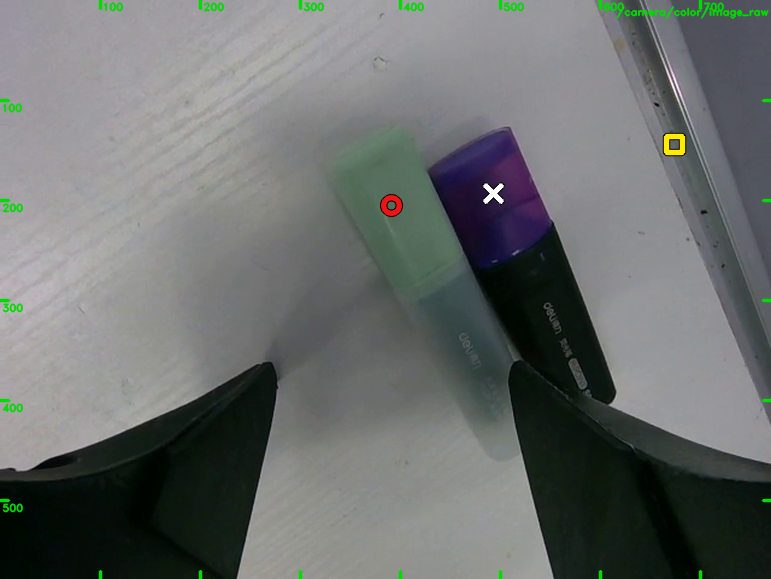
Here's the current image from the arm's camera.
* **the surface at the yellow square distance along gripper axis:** 0.07 m.
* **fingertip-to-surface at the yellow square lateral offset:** Right: 0.10 m.
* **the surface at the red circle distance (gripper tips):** 0.05 m.
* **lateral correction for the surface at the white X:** Right.
